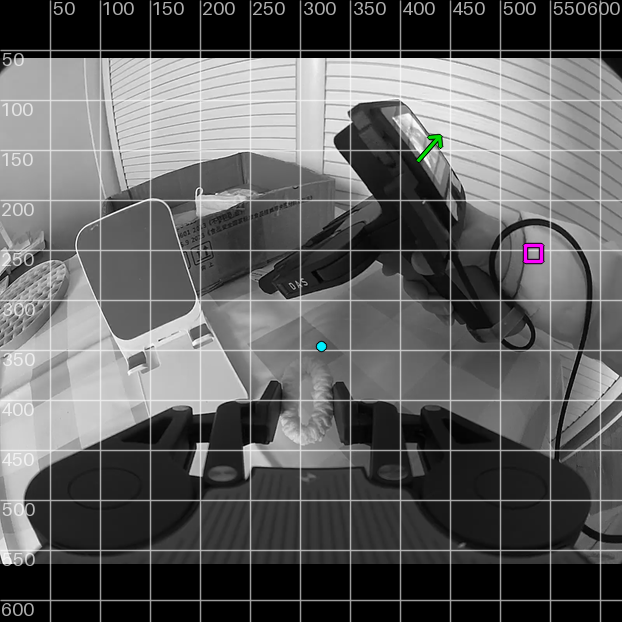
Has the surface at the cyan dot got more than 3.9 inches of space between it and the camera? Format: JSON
{"value": true}
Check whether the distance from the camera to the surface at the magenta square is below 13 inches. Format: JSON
{"value": true}
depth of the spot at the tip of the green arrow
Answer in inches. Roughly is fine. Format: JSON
{"value_in": 13}
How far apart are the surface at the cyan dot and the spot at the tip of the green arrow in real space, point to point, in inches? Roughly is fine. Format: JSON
{"value_in": 14}
